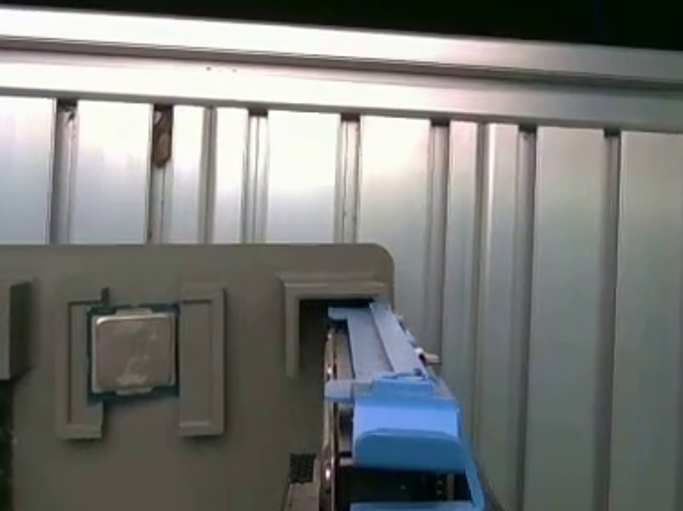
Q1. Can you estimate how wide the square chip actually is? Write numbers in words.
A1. Three centimetres.

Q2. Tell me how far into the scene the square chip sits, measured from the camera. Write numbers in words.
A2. Twenty-eight centimetres.

